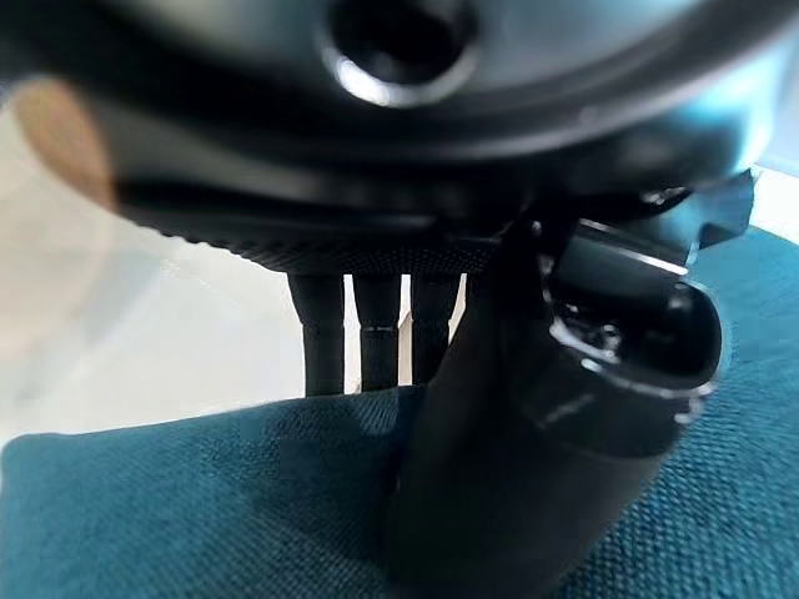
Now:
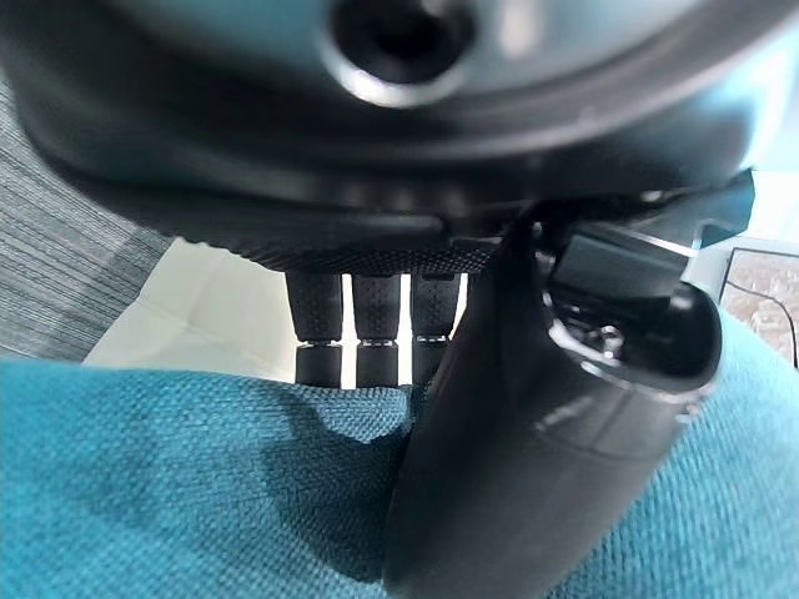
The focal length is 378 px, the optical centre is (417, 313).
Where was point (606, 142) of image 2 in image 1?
on the gripper
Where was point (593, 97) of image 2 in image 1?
moved
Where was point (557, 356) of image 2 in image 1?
on the gripper
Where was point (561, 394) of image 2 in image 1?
on the gripper
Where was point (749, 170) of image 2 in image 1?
on the gripper
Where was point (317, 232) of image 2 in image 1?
on the gripper
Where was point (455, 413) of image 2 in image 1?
on the gripper
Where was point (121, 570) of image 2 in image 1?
out of view
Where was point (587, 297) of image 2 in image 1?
on the gripper
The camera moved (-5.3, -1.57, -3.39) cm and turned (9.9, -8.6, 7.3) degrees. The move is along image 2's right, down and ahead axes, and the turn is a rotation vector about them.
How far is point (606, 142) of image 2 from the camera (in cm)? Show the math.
In image 1: it moves with the camera, so can't triangulate
Depth by eye ≈ 5.0 cm
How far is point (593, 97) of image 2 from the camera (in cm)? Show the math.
In image 1: it moved, so can't triangulate
Depth by eye ≈ 4.5 cm
